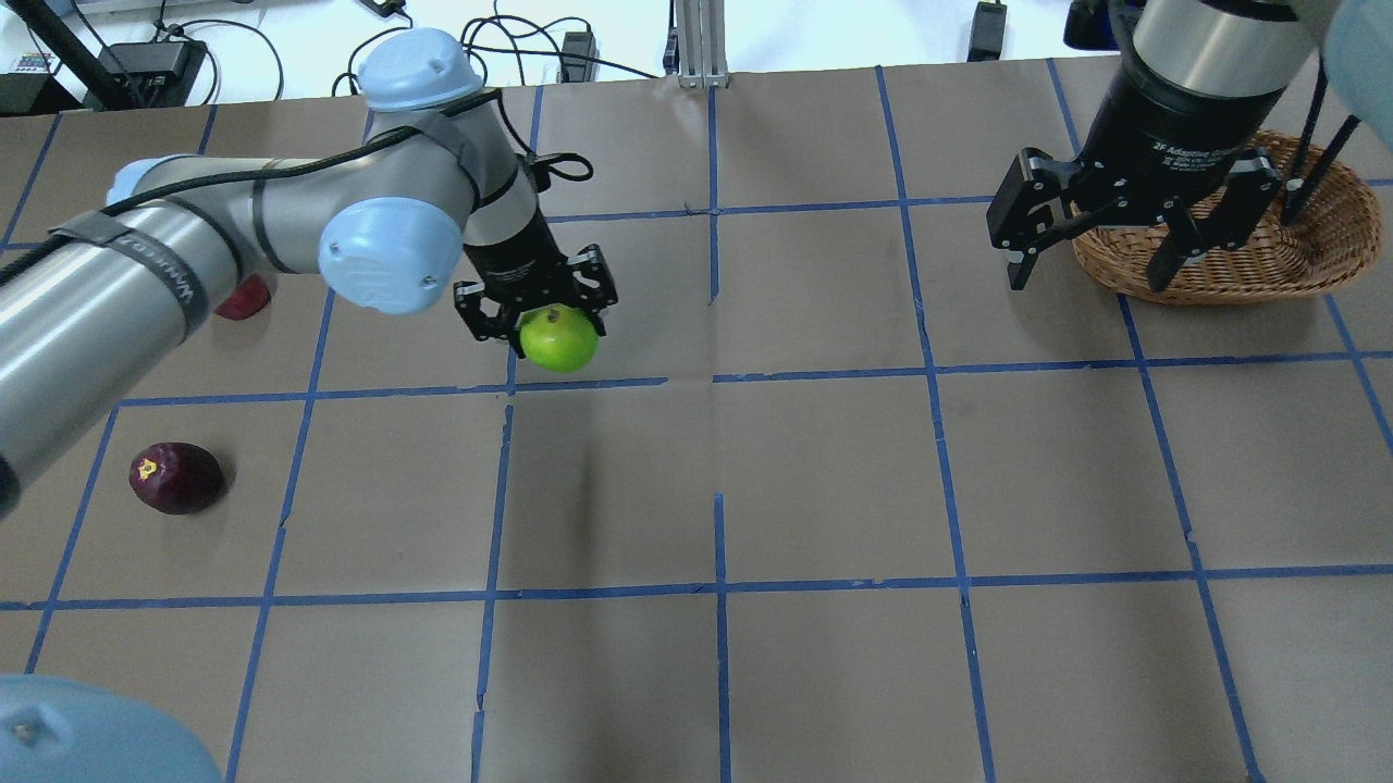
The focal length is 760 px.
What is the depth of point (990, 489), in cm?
81.1
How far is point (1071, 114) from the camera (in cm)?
101.5
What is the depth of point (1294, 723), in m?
0.712
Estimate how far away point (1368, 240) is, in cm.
83.6
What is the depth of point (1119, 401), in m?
0.843
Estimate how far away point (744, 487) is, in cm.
83.0
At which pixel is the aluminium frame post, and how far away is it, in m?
(701, 24), 0.971 m
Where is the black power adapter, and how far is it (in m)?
(582, 44), 1.205 m
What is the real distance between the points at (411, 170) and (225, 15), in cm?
116.4
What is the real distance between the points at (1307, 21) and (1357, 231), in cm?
79.0
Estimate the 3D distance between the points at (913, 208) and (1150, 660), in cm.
56.9
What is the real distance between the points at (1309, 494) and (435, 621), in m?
0.922
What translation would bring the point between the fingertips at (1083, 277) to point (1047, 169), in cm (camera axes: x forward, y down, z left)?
-8.3, -5.1, 6.2
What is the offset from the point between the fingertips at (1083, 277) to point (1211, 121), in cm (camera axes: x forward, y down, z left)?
-15.2, -5.3, 1.4
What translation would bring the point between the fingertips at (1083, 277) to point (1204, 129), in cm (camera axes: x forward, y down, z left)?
-15.4, -4.9, 1.9
